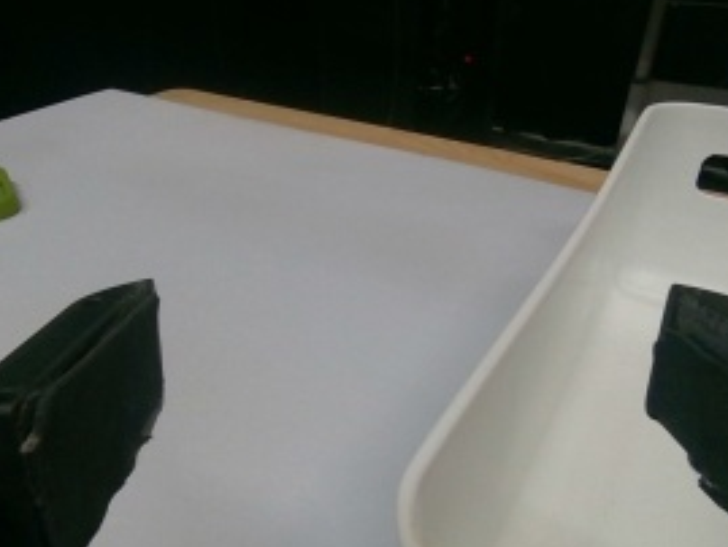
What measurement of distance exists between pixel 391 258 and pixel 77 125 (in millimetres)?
378

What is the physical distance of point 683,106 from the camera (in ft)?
0.901

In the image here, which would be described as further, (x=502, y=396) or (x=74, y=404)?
(x=502, y=396)

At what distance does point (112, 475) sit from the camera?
0.248 feet

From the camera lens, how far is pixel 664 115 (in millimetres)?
277

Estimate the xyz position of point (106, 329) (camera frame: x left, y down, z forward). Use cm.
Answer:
(3.4, 0.7, 7.6)

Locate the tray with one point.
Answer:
(599, 310)

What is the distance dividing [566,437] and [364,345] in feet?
0.318

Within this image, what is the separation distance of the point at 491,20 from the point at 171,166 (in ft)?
5.135

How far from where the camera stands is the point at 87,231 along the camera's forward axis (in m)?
0.371

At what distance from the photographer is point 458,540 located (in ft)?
0.477

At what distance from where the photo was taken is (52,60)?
48.13 inches

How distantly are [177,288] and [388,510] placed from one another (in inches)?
6.88

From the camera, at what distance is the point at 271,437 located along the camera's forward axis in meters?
0.229

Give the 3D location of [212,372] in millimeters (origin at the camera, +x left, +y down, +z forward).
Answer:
(68, 44, 261)

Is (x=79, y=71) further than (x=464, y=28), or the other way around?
(x=464, y=28)

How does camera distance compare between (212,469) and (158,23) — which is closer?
(212,469)

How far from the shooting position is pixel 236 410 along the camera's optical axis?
0.241 metres
